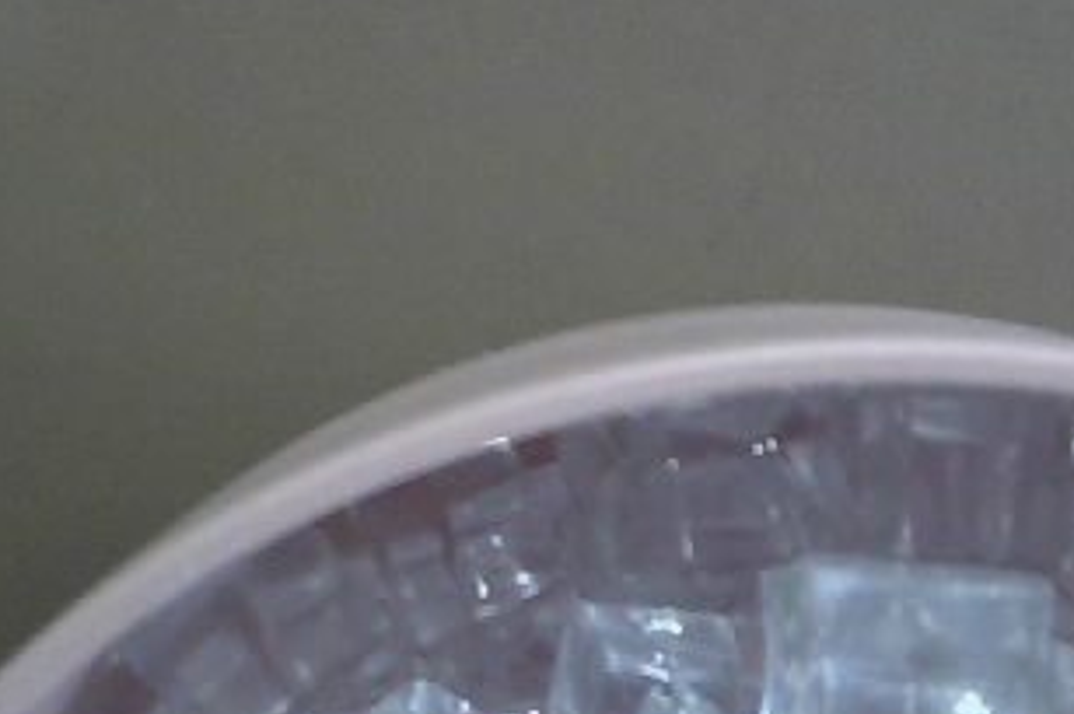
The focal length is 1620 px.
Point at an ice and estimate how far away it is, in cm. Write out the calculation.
Pixel: (907, 673)
Endpoints: (764, 692), (1048, 700)
Size in the image = √((1048 − 764)² + (700 − 692)²) = 284 px
Actual size ≈ 2.9 cm
Distance = focal length × actual size ÷ size in the image = 1620 × 2.9 ÷ 284 = 16.5 cm
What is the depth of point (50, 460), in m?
0.225
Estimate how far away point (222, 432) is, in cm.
22.5
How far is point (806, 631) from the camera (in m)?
0.161
